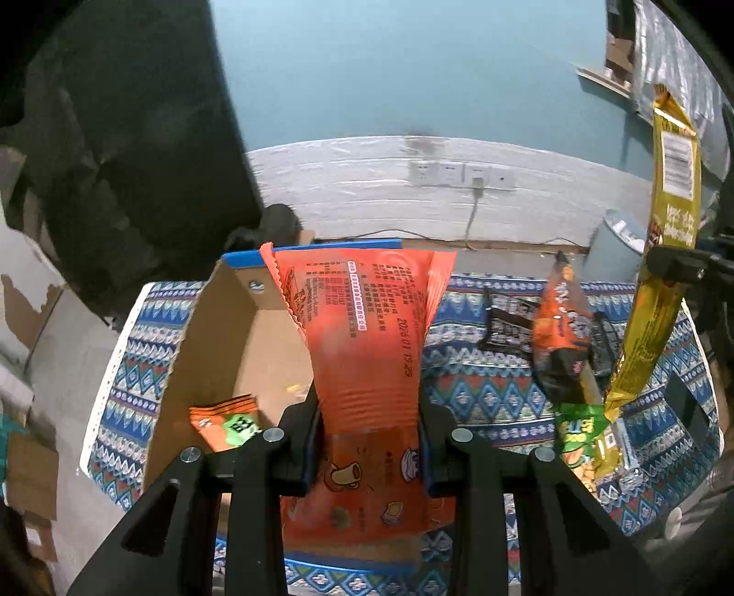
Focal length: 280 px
How far apart are the blue patterned tablecloth at 482,390 and the green packet at 581,429 in real space, point to point?
Answer: 127 millimeters.
How far apart are the small orange-green packet at 227,422 and the orange snack bag at 363,330 in real space, point to point?
Answer: 225 millimeters.
How far apart are the orange-black chip bag at 560,330 and the open cardboard box at 220,339 in real space, point to point?
Answer: 386 millimeters.
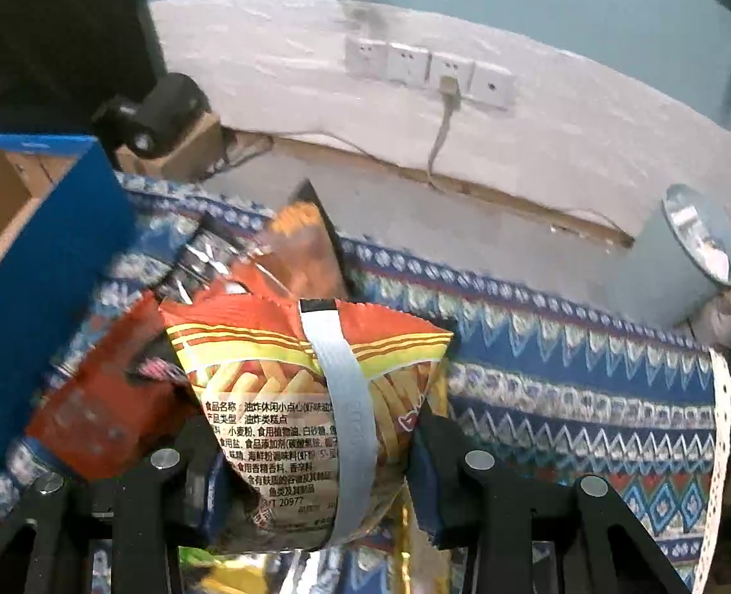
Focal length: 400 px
How far apart are the red packet at 101,404 and pixel 106,64 in real space, point to point?
Answer: 832 millimeters.
How far apart are pixel 385,500 and the patterned cloth at 566,385 in real space, point to point?
Answer: 260 millimeters.
How far apart are pixel 591,374 and pixel 374,453 in real space, point to point?
Answer: 292 millimeters.
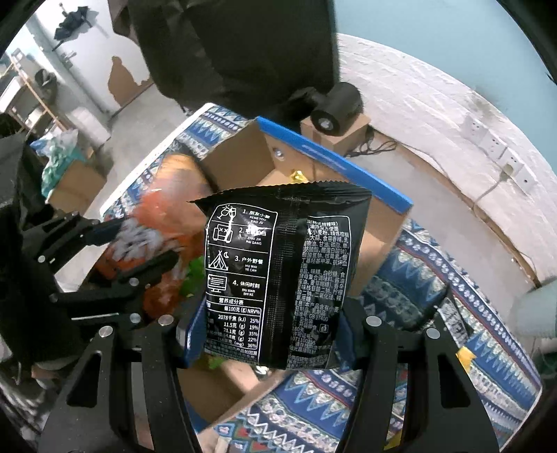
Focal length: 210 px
How far apart are the upright black snack packet at 279,272 and pixel 314,107 in real space, point to point?
Answer: 734 millimeters.
How far apart are pixel 170,263 and pixel 374,194 in real space, point to point?
Answer: 203 millimeters.
How far apart are pixel 381,168 and pixel 110,318 in real space, point to point?
Answer: 870 millimeters.
